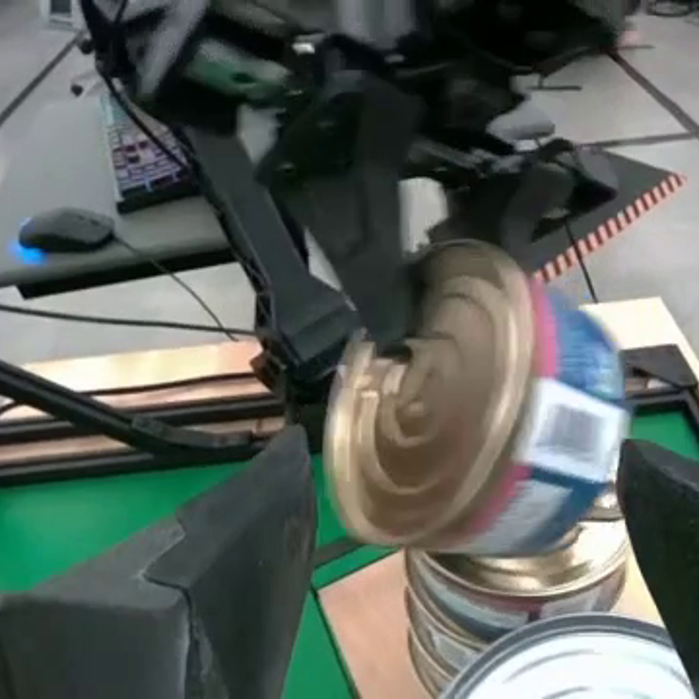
Query: How much lateral travel brings the tool tip in line with the can at (478,424) in inches?
Result: 0.2 inches to the right
Query: How far does the TCP still need to travel forward to reach the level of the can at (478,424) in inches?
Result: 1.8 inches
